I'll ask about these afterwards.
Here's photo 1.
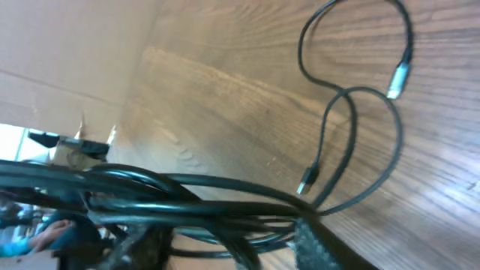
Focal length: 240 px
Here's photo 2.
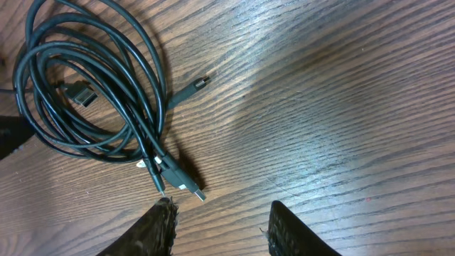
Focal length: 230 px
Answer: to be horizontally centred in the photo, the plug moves right.
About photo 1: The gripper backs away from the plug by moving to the left.
